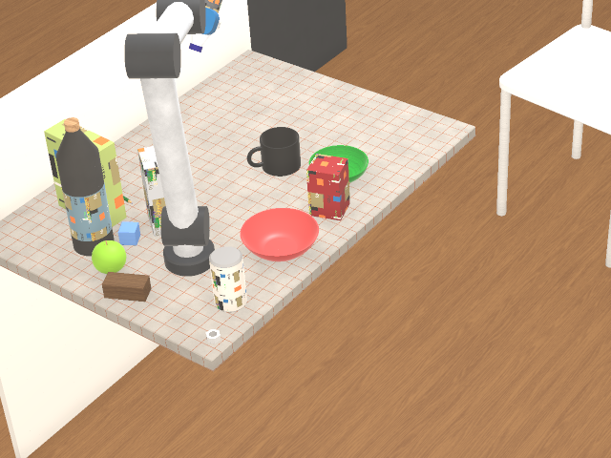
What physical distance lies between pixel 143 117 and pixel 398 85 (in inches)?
60.96

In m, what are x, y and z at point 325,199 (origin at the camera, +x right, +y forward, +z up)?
(0.042, 2.983, 0.062)

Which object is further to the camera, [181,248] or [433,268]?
[433,268]

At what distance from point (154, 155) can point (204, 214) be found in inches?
7.66

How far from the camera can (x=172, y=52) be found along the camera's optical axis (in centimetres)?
248.3

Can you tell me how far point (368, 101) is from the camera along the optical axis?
338.0 cm

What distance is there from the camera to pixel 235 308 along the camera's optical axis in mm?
2774

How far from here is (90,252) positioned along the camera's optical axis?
2.946 meters

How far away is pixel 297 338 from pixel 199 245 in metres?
0.926

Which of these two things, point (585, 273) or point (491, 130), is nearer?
point (585, 273)

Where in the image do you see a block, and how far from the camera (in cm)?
(129, 233), 295.4 cm

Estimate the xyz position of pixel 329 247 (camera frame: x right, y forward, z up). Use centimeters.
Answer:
(5.1, 293.2, -3.9)

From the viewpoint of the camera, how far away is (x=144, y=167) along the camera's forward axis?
2.895 meters

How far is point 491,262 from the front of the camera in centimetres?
393.5

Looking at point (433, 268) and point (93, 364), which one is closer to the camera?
point (93, 364)

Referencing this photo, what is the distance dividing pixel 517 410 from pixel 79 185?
128.9 centimetres

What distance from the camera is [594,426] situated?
3.411 metres

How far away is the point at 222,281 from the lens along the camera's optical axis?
2729 millimetres
